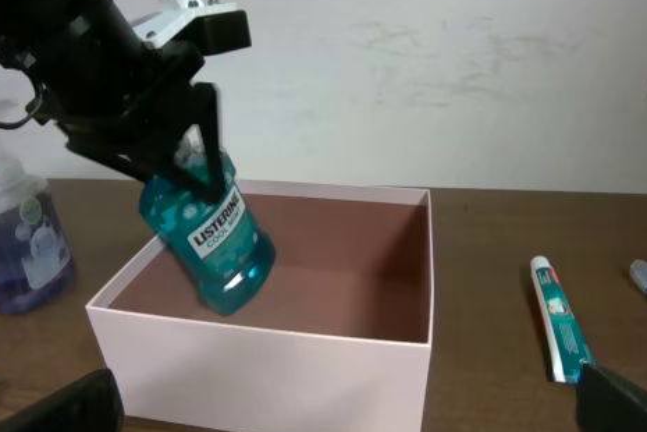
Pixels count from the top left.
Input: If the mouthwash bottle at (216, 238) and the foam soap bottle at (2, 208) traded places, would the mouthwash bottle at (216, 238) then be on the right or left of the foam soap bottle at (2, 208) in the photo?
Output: left
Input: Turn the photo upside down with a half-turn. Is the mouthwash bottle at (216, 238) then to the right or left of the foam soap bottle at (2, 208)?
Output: left
